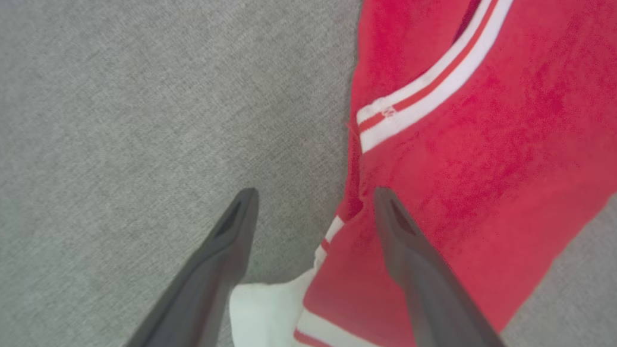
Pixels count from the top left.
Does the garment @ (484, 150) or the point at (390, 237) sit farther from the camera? the garment @ (484, 150)
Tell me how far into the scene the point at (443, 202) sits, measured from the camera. about 5.3 inches
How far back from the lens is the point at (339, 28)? about 5.6 inches
